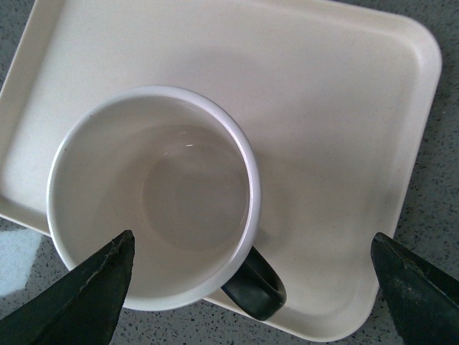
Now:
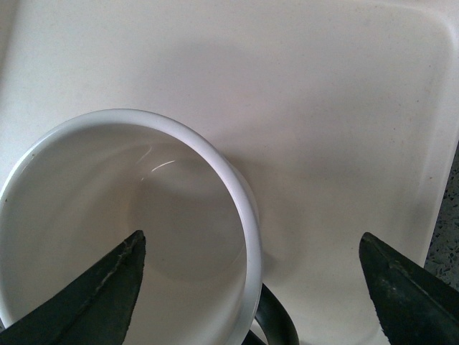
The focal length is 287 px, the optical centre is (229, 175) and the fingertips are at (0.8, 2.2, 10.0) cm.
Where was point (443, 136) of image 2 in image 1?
[410, 136]
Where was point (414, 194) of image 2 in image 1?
[386, 183]
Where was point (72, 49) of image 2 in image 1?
[105, 49]
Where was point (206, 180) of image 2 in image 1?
[213, 161]
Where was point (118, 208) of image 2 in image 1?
[136, 179]
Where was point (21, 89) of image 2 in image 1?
[58, 80]
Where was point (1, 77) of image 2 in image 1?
[41, 69]
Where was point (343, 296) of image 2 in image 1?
[325, 269]
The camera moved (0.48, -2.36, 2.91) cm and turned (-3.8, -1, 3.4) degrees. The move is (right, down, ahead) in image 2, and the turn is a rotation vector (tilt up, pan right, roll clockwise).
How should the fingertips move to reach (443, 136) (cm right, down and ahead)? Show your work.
Match in image 1: (410, 136)
Lens distortion: small
Corrected for the turn = (410, 136) rotated by (3.8, 1, -3.4) degrees = (416, 105)
Shift in y = 105 − 136 = -31 px
Pixels from centre = 105 − 175 = -70 px
Depth = (focal length × move down − pixels from centre × move ahead) / shift = (287 × (-2.36) − (-70) × 2.91) / (-31) = (-677.32 − (-203.7)) / (-31) = -473.62 / (-31) = 15.3 cm
Right of the camera ≈ 11.6 cm
Down from the camera ≈ -2.1 cm
Offset = (right, down, depth) − fingertips = (11.6, -2.1, 15.3) − (0.8, 2.2, 10.0) = (10.8, -4.3, 5.3) cm
Is that point where the fingertips would close? no
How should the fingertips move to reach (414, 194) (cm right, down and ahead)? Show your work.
Match in image 1: (386, 183)
Lens distortion: small
Corrected for the turn = (386, 183) rotated by (3.8, 1, -3.4) degrees = (392, 154)
Shift in y = 154 − 194 = -40 px
Pixels from centre = 154 − 175 = -21 px
Depth = (focal length × move down − pixels from centre × move ahead) / shift = (287 × (-2.36) − (-21) × 2.91) / (-40) = (-677.32 − (-61.11)) / (-40) = -616.21 / (-40) = 15.4 cm
Right of the camera = (x − centre x) × depth / focal length = (414 − 229) × 15.4 / 287 = 9.9 cm
Down from the camera = (y − centre y) × depth / focal length = (194 − 175) × 15.4 / 287 = 1.0 cm
Offset = (right, down, depth) − fingertips = (9.9, 1.0, 15.4) − (0.8, 2.2, 10.0) = (9.1, -1.2, 5.4) cm
Is that point where the fingertips would close? no
